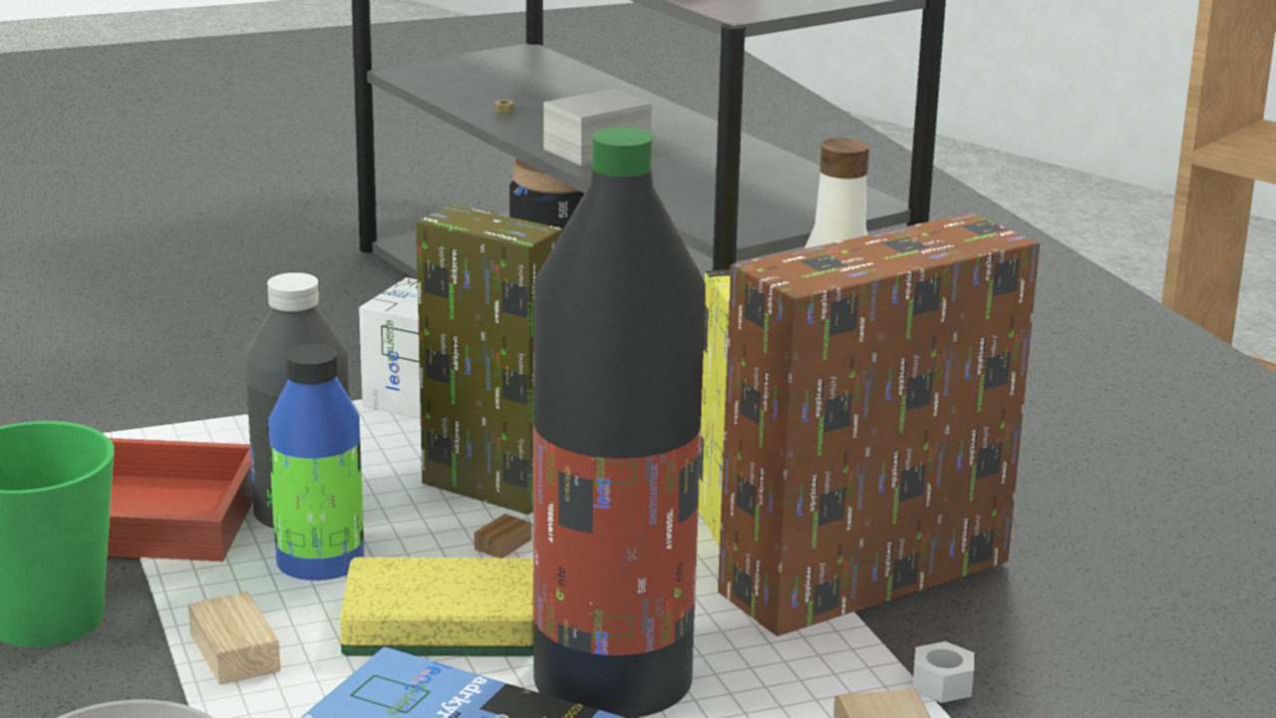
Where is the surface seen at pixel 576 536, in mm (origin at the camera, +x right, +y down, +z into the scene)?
(-32, 91, 1113)

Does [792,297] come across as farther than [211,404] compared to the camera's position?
No

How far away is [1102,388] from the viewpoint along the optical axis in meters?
1.573

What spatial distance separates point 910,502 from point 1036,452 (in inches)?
9.69

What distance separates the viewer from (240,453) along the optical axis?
1.387 m

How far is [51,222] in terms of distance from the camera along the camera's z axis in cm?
185.2

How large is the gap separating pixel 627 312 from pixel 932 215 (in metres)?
0.900

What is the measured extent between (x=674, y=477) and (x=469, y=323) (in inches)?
10.77

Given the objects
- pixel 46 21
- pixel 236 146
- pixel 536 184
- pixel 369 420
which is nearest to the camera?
pixel 369 420

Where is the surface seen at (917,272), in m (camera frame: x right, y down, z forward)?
(0.155, -0.048, 1.193)

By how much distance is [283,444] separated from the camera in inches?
49.32

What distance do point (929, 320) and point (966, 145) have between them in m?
3.517

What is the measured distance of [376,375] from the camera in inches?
58.90

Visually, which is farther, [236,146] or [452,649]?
[236,146]

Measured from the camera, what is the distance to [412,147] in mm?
2066

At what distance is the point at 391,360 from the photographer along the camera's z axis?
148.6 cm

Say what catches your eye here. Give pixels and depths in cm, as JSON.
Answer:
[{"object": "bottle", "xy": [316, 469], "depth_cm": 125.4}, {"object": "block", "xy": [590, 117], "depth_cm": 151.2}]

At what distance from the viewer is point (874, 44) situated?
4.768 metres
